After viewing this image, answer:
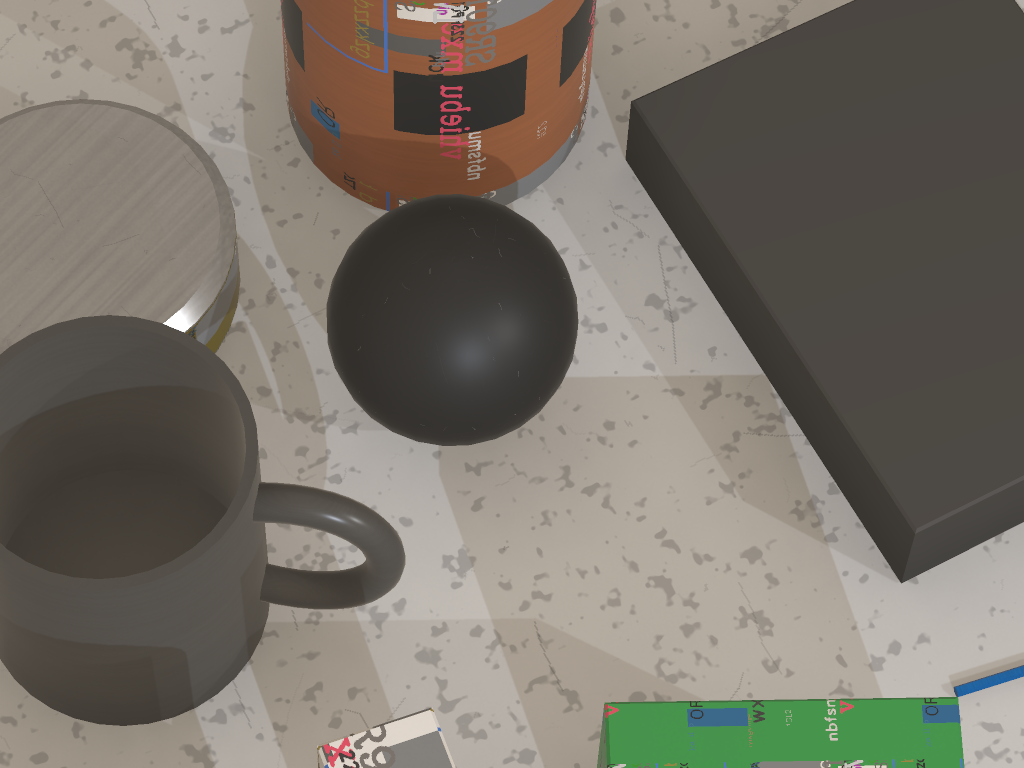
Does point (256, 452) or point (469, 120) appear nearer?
point (256, 452)

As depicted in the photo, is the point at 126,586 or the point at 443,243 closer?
the point at 126,586

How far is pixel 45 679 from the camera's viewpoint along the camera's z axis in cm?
92.0

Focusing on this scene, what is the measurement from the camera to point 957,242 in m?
0.972

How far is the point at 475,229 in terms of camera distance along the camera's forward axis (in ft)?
3.060

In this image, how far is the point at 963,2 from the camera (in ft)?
3.309

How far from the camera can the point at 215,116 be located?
1.023 meters

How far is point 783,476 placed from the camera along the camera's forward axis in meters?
0.974

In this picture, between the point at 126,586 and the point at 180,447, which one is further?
the point at 180,447

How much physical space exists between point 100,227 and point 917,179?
22.1 centimetres

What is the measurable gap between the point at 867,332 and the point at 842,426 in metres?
0.028

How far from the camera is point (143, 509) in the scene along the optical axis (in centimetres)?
96.0

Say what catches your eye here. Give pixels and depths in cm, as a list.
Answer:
- ball [452,320]: 92.2 cm

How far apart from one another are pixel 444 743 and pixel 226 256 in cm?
17.9

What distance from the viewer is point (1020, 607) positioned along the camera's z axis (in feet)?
3.141

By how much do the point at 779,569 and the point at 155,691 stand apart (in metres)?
0.169

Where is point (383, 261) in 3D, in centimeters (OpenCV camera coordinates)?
(-3.3, -3.2, 93.1)

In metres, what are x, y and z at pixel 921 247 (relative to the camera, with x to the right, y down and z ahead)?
(0.110, -0.037, 0.971)
